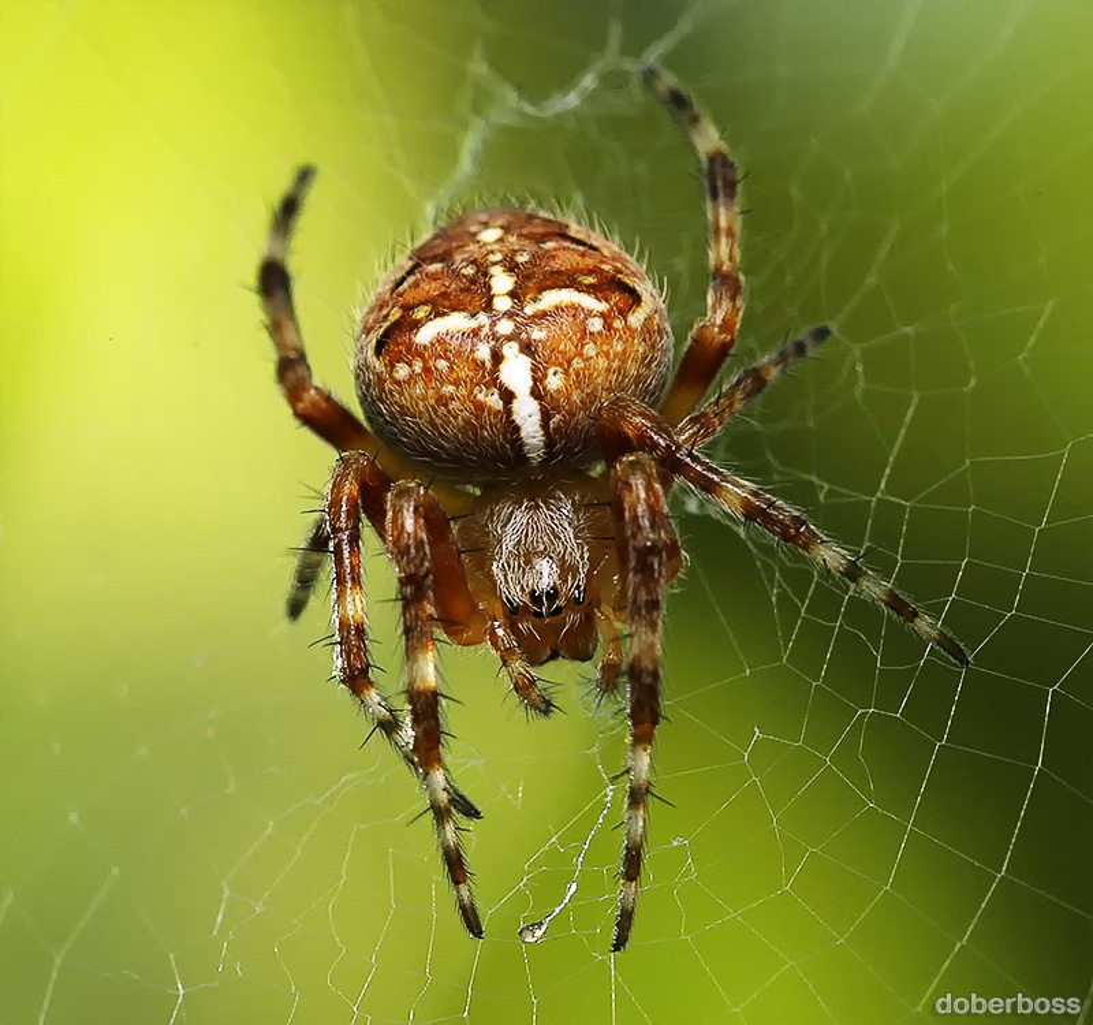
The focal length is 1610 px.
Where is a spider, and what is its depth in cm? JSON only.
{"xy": [532, 469], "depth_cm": 5.5}
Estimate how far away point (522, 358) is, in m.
0.05
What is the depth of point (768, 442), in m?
0.07
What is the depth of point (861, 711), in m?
0.05
